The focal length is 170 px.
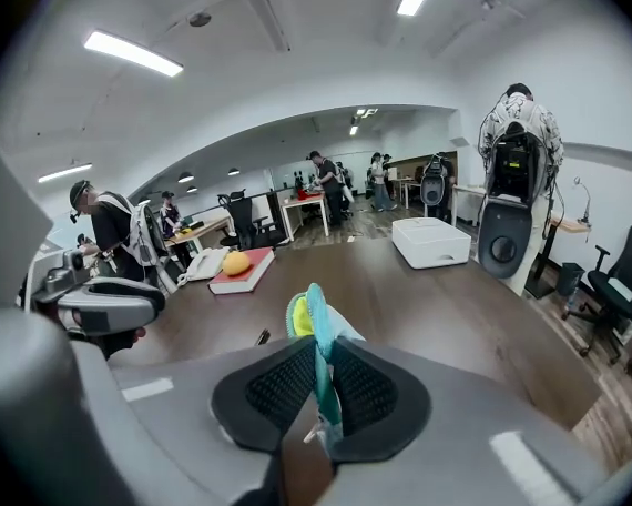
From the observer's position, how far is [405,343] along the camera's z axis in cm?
26.1

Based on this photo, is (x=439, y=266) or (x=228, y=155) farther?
(x=228, y=155)

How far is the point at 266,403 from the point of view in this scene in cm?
6.2

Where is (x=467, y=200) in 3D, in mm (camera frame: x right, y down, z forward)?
(2681, -969, 2253)

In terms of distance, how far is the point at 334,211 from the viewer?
136.99 inches

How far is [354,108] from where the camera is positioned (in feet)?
7.214

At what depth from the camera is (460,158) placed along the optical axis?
223.2cm

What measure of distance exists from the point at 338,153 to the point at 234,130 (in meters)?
3.963

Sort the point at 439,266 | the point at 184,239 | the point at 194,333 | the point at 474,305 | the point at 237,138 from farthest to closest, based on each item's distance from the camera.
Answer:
the point at 237,138
the point at 184,239
the point at 439,266
the point at 194,333
the point at 474,305

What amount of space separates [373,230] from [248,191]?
13.697 ft

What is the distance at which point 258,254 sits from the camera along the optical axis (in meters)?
0.697

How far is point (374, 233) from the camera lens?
2.892m

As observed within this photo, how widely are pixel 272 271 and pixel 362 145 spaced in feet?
20.311

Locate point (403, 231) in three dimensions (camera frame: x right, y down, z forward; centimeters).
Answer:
(31.6, -8.1, 56.0)

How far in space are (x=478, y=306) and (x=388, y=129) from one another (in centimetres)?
640.2

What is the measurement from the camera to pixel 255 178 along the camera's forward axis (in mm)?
4993

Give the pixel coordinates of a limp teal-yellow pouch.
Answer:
(311, 312)

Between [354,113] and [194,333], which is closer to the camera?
[194,333]
